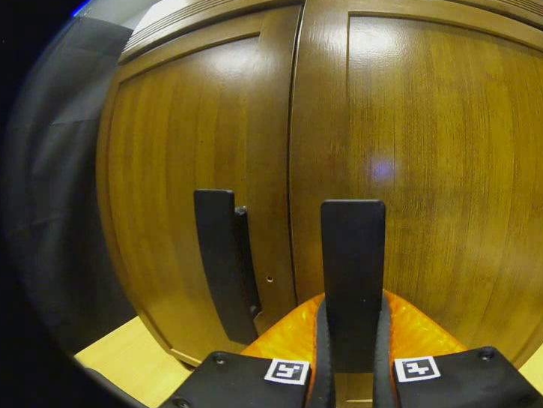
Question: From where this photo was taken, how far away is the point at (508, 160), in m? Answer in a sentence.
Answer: Its depth is about 0.110 metres.

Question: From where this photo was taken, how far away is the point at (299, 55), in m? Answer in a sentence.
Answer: Its depth is about 0.146 metres.

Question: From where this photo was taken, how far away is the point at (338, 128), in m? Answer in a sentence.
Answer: Its depth is about 0.146 metres.

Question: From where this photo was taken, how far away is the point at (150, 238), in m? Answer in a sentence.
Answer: Its depth is about 0.239 metres.

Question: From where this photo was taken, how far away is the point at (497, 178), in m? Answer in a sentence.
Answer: Its depth is about 0.117 metres.

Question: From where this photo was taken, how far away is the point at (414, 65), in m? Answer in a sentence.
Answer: Its depth is about 0.126 metres.

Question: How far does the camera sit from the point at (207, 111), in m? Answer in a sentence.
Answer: It's 0.185 metres away.

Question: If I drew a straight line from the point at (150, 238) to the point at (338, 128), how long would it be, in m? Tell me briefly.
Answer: Around 0.226 metres.

